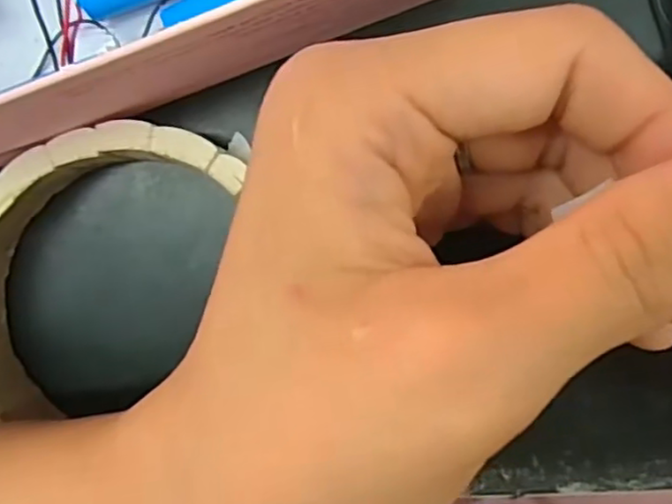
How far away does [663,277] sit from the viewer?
3.24 inches

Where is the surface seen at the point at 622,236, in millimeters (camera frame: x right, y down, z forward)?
(36, -2, 82)

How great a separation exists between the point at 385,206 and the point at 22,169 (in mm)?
109

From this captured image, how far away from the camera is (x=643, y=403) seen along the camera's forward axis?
177 mm

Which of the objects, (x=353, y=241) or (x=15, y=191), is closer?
(x=353, y=241)

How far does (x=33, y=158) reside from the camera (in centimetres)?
16.1

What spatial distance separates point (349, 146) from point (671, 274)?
4.4cm

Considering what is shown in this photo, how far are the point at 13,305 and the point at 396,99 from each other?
140mm

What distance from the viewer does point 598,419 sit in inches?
7.05

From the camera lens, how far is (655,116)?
0.305 feet

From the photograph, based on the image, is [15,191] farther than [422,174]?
Yes

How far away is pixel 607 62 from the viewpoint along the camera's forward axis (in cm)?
9.2

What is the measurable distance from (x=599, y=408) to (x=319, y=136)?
0.422ft

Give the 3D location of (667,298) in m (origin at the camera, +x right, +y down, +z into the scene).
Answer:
(0.042, 0.006, 0.083)

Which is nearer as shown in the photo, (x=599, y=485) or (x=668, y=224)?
(x=668, y=224)

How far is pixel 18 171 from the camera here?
16.1 centimetres

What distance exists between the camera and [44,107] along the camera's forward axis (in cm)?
14.8

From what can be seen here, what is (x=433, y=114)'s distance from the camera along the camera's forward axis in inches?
3.67

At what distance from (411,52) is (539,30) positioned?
19 millimetres

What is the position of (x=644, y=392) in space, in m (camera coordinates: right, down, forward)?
(0.082, 0.037, 0.177)

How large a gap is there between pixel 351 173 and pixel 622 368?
0.122 meters
